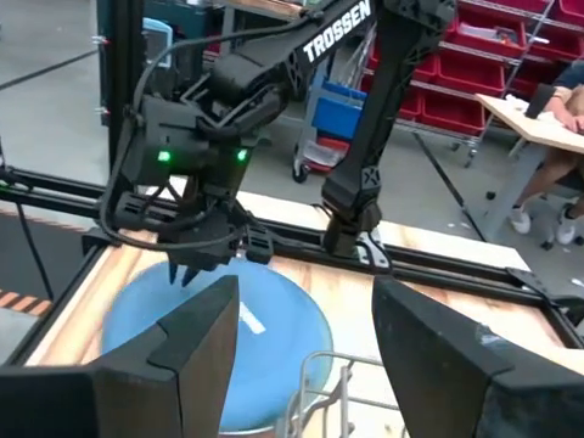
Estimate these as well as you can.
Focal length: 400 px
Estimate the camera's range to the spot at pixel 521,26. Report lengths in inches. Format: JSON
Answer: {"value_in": 123.1}
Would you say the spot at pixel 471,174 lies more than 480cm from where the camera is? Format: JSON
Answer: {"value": false}
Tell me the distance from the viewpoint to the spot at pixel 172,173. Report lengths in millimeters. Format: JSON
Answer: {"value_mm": 355}
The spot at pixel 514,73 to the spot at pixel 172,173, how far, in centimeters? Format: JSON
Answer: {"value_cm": 364.2}
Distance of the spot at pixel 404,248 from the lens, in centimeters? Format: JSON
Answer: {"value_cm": 72.3}
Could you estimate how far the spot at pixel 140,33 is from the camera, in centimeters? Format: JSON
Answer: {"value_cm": 47.3}
